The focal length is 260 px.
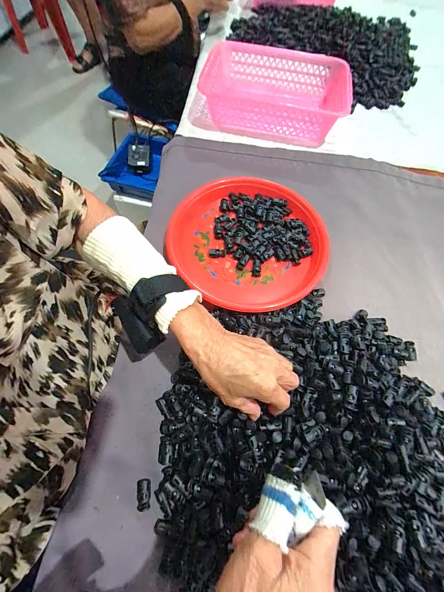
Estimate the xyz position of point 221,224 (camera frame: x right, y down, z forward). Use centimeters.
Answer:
(0.1, -12.5, 43.6)

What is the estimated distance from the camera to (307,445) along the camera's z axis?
28.8 cm

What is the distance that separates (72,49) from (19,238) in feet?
6.60

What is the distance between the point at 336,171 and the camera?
51.2cm

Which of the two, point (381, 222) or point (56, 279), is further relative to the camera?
point (381, 222)

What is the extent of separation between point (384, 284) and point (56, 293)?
1.591 ft

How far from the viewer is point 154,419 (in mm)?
331

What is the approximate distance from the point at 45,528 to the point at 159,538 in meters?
0.12

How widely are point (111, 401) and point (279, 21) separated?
1.10 metres

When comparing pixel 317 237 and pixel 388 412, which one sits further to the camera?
pixel 317 237

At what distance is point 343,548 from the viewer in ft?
0.85

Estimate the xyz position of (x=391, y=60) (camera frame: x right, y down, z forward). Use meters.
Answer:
(0.448, -0.622, 0.636)

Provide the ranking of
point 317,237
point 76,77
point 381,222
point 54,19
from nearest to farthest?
point 317,237, point 381,222, point 54,19, point 76,77

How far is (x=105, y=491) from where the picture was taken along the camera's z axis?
0.978 feet

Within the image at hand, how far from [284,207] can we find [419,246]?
0.25 m

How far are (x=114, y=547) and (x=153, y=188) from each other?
860 mm

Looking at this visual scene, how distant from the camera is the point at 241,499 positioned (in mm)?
275

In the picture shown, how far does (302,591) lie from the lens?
0.506 ft

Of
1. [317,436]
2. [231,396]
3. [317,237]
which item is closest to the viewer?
[231,396]

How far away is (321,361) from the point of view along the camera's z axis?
0.32 m

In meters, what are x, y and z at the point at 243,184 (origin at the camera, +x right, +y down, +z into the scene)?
(0.042, -0.208, 0.461)

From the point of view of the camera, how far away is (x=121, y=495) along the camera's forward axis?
301 mm
